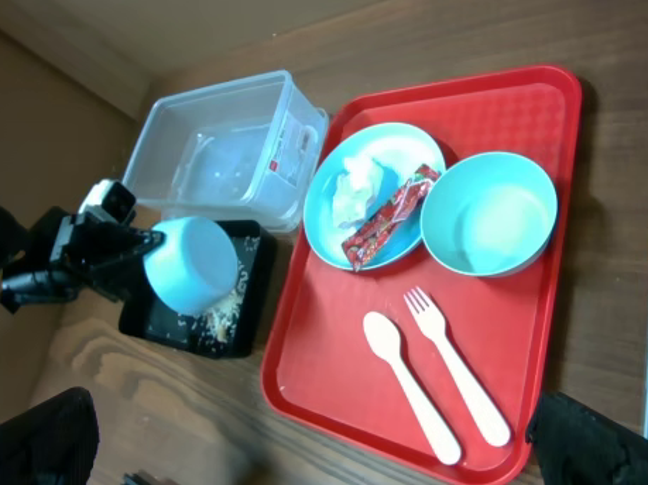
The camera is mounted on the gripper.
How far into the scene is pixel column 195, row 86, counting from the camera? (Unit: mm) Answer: 903mm
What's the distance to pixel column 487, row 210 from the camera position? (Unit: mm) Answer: 457mm
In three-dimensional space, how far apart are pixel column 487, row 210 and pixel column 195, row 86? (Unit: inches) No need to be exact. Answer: 26in
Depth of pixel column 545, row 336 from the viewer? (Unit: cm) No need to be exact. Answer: 38cm
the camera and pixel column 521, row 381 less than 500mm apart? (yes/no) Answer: yes
